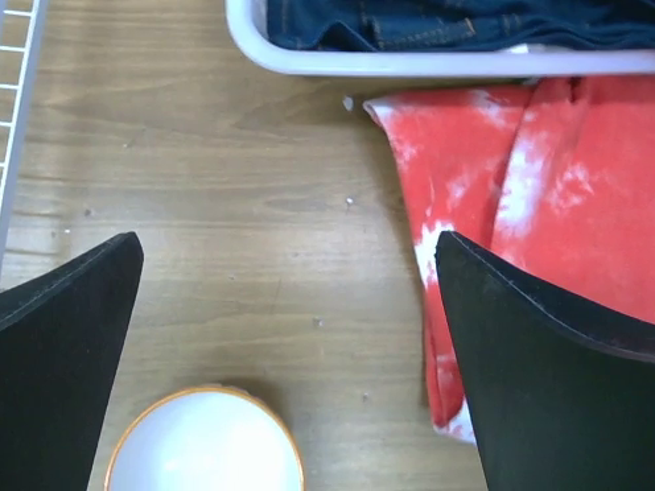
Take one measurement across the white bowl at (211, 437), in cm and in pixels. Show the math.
True size: about 10.1 cm
Edge pixels: (120, 438), (292, 438)
Size in pixels = 292 - 120 = 172 px
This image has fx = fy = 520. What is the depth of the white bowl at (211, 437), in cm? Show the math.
Distance from the camera = focal length * true size / size in pixels = 520 * 10.1 / 172 = 30.5 cm
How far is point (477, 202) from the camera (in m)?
0.359
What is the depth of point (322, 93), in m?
0.398
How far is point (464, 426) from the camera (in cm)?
32.1
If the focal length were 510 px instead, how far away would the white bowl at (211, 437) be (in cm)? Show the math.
Distance from the camera = focal length * true size / size in pixels = 510 * 10.1 / 172 = 29.9 cm
